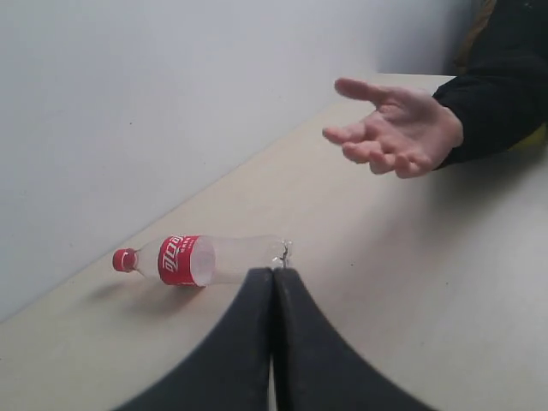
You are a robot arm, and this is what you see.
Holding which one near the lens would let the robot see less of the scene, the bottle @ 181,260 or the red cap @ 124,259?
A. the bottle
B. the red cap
A. the bottle
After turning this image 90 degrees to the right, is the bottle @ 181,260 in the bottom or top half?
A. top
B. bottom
A. top
